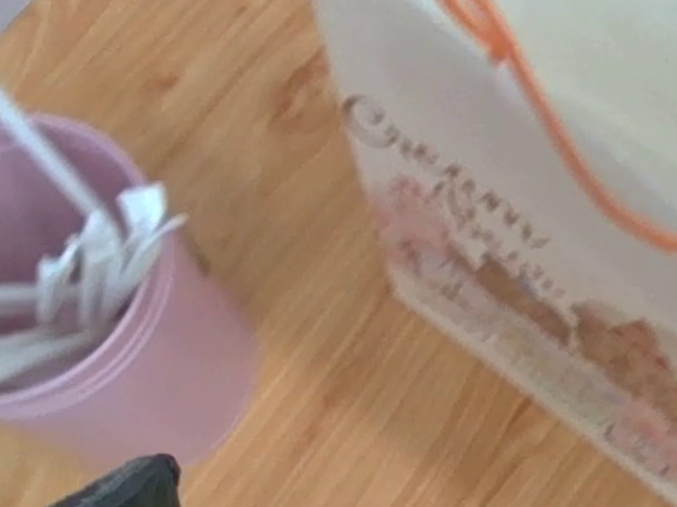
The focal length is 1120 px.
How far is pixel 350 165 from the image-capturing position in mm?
566

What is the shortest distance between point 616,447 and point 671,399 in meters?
0.117

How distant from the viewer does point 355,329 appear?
1.759ft

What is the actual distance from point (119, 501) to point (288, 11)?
498 mm

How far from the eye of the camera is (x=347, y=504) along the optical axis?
1.667ft

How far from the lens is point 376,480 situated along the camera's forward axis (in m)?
0.510

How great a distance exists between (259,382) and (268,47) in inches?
7.01

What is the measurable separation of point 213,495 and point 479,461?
12.4 cm

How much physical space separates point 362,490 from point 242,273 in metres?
0.123

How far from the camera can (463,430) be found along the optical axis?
511 millimetres

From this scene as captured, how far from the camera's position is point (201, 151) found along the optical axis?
581 millimetres

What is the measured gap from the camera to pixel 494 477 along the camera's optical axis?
1.647 ft

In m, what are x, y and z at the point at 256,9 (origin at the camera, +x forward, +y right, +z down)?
(0.605, -0.040, -0.126)

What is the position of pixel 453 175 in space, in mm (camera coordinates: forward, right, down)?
(348, 37, -24)

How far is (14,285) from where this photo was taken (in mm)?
495

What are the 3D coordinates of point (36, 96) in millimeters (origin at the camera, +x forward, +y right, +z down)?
(605, -151, -78)

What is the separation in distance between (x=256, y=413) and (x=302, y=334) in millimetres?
43

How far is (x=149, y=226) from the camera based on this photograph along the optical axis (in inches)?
13.33
